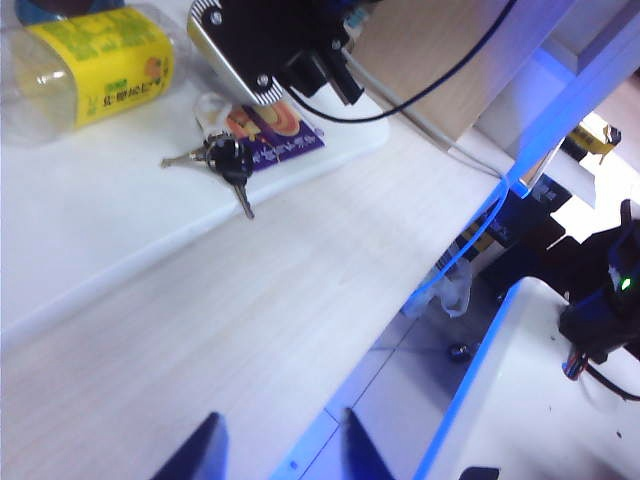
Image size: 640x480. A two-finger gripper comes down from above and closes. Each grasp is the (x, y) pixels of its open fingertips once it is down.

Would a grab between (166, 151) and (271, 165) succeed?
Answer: Yes

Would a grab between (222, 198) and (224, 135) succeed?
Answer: Yes

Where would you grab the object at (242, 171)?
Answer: [[189, 135], [261, 192]]

